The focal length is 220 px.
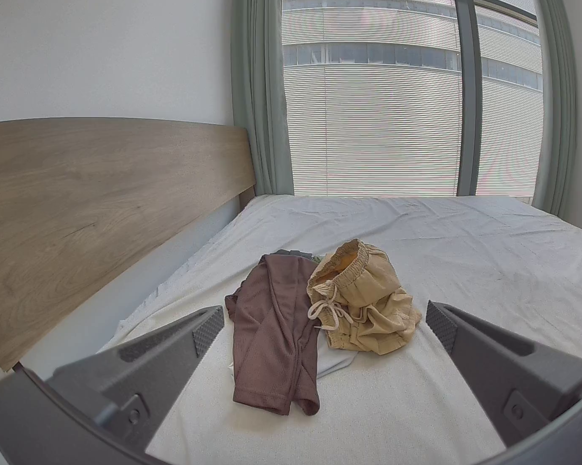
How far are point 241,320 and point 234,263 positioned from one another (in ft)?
0.970

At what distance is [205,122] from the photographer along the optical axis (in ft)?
3.294

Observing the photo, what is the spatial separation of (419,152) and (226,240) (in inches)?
56.40

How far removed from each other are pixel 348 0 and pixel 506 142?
1.657 meters

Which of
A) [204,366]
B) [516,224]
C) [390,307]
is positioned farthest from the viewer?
[516,224]

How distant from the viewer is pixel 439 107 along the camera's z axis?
1198 mm

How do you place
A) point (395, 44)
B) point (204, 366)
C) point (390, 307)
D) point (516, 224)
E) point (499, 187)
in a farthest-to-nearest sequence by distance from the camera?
point (499, 187) → point (395, 44) → point (516, 224) → point (390, 307) → point (204, 366)

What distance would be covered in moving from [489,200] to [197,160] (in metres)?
1.772

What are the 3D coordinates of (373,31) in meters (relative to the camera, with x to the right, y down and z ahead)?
(0.553, -1.417, 1.063)

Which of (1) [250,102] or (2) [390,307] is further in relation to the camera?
(1) [250,102]

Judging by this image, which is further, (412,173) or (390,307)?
(412,173)

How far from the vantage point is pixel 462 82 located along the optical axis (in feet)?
3.514

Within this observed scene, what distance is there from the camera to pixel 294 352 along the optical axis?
36.8 centimetres

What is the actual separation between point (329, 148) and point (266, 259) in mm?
1120

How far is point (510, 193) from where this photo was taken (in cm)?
122.4

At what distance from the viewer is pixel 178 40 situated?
2.180 feet

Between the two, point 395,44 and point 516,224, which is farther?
point 395,44

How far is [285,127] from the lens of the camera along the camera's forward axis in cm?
132.0

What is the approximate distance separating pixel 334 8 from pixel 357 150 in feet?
3.640

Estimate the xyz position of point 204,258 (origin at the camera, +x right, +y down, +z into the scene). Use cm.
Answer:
(-30.6, 9.7, 76.2)

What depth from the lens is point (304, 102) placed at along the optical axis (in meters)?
1.359

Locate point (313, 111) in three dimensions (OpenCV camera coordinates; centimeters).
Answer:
(14.5, -84.5, 137.2)

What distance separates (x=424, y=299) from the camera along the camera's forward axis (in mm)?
499
